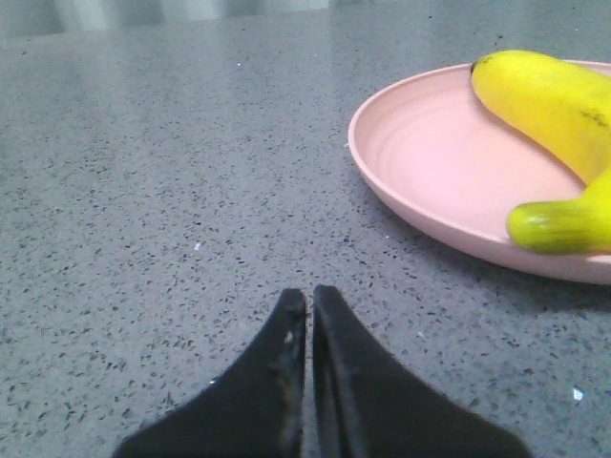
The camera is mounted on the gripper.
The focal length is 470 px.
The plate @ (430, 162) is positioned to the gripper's right.
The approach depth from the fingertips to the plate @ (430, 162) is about 15.9 cm.
